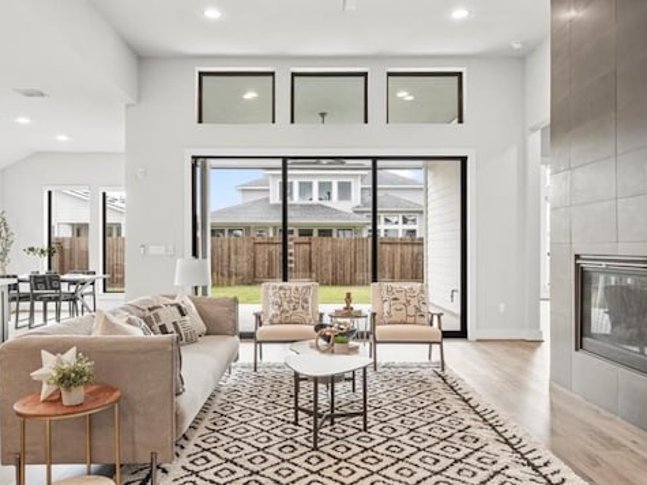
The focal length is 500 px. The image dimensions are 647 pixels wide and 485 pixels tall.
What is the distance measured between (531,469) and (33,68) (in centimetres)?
559

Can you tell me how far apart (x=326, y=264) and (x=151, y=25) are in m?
3.46

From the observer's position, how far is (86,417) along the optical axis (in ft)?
7.63

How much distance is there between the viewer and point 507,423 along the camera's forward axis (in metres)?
3.39

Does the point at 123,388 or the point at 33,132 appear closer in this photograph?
the point at 123,388

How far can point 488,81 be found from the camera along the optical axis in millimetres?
6459

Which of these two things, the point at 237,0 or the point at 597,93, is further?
the point at 237,0

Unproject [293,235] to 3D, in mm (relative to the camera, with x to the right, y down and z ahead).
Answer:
(-398, -98, 6615)

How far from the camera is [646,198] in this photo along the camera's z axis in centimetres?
329

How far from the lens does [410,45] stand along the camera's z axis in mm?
6034

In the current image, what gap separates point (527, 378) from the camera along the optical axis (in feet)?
15.3

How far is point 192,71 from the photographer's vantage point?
20.8 ft

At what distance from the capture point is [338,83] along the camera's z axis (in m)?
6.52

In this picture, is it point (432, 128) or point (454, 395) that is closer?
point (454, 395)

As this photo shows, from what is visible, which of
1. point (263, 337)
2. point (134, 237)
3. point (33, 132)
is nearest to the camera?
point (263, 337)

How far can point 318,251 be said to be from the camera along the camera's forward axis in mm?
6632

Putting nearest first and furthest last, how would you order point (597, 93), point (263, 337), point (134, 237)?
point (597, 93) → point (263, 337) → point (134, 237)

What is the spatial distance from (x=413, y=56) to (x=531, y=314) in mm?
3594

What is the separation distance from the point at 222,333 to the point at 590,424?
2907mm

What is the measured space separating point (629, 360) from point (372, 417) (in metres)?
1.82

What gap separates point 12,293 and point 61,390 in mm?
6802

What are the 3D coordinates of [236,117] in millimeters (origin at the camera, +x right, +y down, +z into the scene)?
(-1119, -1594, 6431)

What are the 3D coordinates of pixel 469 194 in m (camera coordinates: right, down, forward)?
(1.86, -0.62, 6.49)
